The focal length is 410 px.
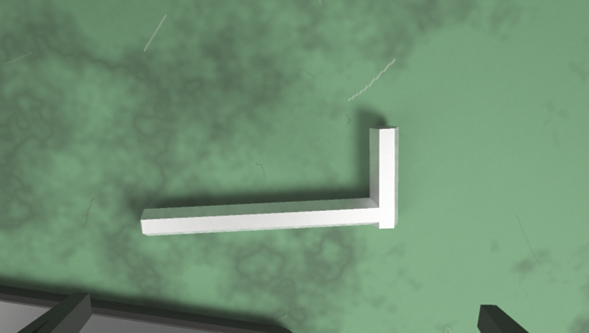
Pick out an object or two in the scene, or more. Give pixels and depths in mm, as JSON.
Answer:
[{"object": "hex key", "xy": [296, 211], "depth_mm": 140}]

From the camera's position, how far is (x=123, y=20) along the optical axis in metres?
0.13

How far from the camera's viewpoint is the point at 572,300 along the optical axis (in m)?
0.16

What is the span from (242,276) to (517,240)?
0.10m

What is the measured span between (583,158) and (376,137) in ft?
0.25

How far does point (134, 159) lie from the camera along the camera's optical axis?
0.14 m

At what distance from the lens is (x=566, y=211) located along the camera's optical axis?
0.495 feet

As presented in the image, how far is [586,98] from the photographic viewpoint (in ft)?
0.47

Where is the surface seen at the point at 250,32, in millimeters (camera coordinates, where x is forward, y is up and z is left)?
(135, 44, 14)

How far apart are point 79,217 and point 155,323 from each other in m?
0.05

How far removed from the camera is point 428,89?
0.460 ft

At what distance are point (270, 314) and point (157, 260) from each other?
0.155ft

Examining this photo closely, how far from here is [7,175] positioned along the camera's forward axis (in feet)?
0.47

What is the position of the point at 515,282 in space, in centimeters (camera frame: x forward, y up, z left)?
(15.7, -4.4, -8.4)

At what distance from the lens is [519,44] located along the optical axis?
138mm
